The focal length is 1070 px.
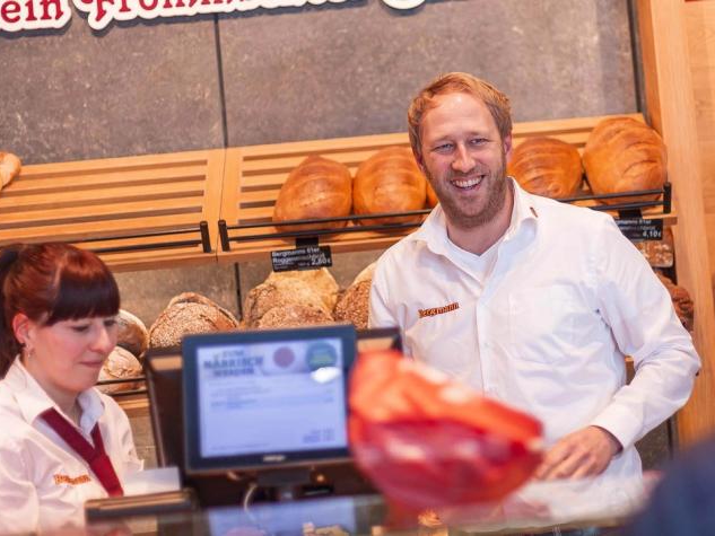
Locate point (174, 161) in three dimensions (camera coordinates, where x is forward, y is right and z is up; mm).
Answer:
(3310, -564, 327)

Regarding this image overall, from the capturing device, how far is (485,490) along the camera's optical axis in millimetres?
782

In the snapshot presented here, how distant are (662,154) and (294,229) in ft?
3.47

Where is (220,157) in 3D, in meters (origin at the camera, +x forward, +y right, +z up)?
(3.31, -0.42, 0.34)

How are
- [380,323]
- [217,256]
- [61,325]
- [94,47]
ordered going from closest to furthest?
[61,325], [380,323], [217,256], [94,47]

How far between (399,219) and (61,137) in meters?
1.20

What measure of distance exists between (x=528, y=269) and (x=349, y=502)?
3.85ft

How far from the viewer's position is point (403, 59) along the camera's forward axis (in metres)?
3.48

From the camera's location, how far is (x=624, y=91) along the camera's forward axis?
3491 millimetres

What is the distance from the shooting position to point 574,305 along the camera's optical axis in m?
2.26

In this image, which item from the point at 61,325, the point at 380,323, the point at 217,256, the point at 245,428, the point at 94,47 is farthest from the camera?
the point at 94,47

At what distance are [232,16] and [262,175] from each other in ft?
1.94

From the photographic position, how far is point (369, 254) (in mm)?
3457

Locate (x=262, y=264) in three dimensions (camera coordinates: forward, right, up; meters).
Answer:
(3.45, -0.30, 0.01)

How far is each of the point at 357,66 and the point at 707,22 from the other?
1102 millimetres

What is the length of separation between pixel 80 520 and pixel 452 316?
1.12 metres

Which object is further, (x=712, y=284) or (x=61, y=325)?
(x=712, y=284)

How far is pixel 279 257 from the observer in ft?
9.46

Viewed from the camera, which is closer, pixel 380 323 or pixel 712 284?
pixel 380 323

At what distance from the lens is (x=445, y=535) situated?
43.1 inches

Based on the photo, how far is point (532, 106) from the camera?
3.49 m

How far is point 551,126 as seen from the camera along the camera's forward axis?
3.32 meters

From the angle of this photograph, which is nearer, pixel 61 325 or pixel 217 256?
pixel 61 325
